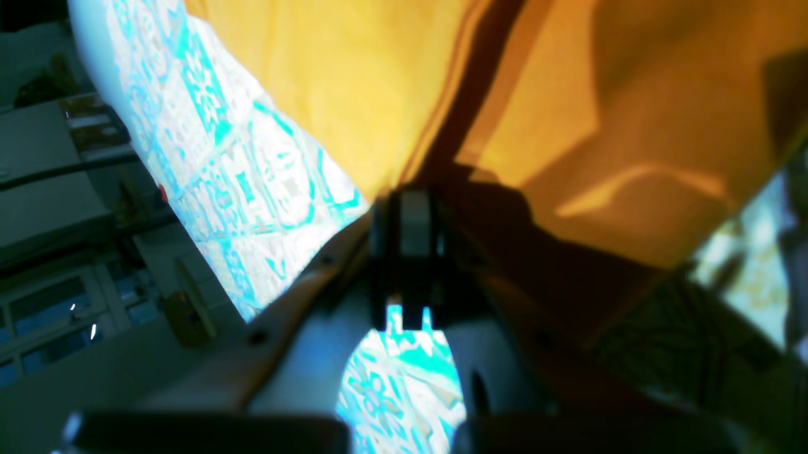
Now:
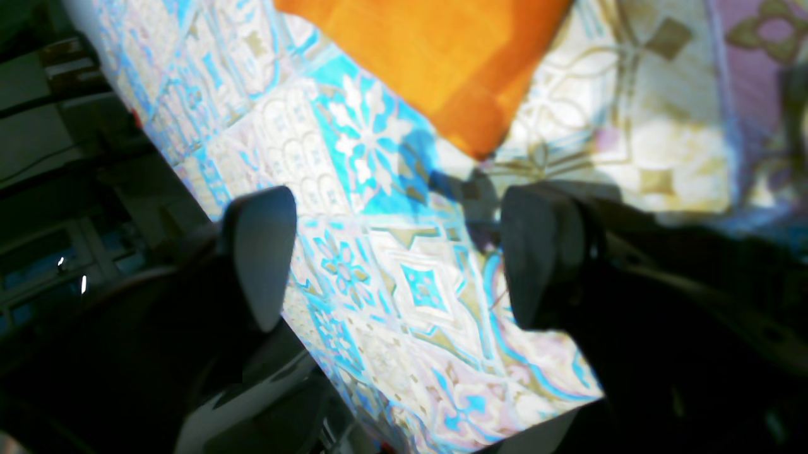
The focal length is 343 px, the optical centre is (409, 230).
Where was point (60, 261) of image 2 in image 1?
[72, 307]
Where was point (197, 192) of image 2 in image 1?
[217, 270]
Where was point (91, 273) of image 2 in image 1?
[103, 321]
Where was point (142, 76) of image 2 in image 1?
[173, 164]
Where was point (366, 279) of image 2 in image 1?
[398, 413]
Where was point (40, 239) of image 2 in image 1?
[56, 287]
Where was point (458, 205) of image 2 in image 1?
hidden
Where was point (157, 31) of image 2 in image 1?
[192, 138]
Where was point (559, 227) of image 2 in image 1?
moved
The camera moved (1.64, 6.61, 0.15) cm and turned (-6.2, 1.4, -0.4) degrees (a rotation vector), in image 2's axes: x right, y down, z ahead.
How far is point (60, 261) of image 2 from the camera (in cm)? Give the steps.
Match in image 1: (72, 307)
Lens distortion: small
Corrected for the turn = (72, 307) rotated by (6.2, -1.4, 0.4) degrees = (61, 268)
Shift in y = 268 - 261 = 7 px, too small to triangulate
Estimated depth ≈ 241.5 cm
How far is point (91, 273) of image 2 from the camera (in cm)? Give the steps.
Match in image 1: (103, 321)
Lens distortion: small
Corrected for the turn = (103, 321) rotated by (6.2, -1.4, 0.4) degrees = (94, 282)
Shift in y = 282 - 273 = 9 px, too small to triangulate
Estimated depth ≈ 242.9 cm
